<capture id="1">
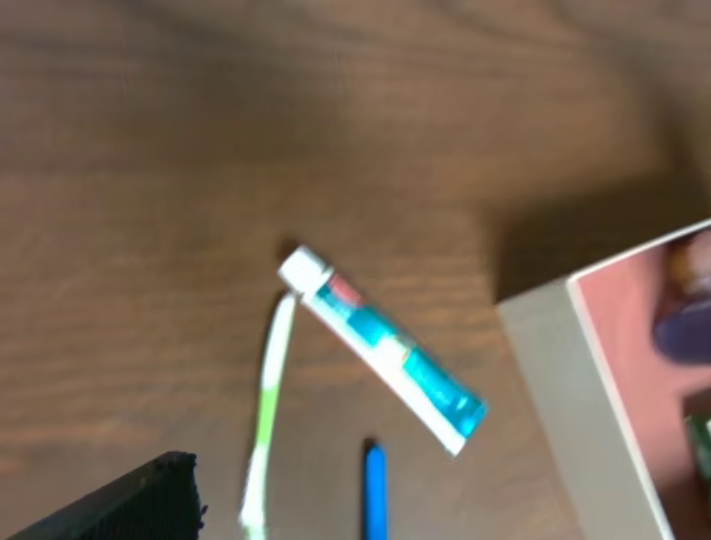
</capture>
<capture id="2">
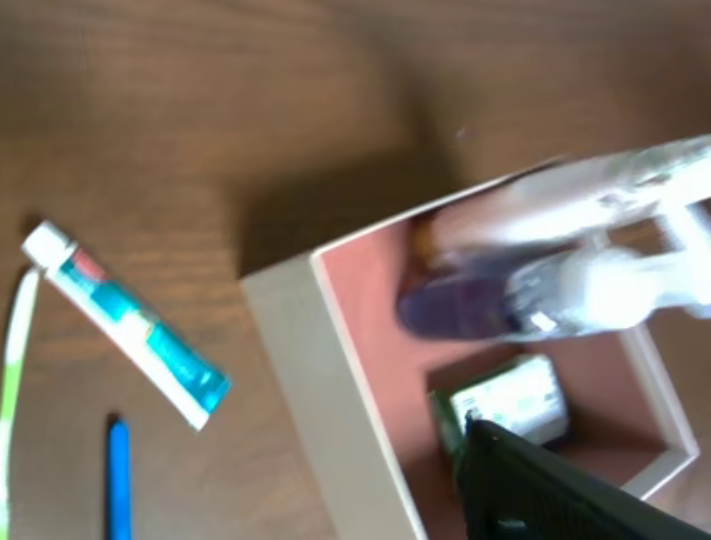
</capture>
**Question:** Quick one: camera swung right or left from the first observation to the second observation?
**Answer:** right

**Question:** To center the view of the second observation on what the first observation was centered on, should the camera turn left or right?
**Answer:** left

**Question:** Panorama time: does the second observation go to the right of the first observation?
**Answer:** yes

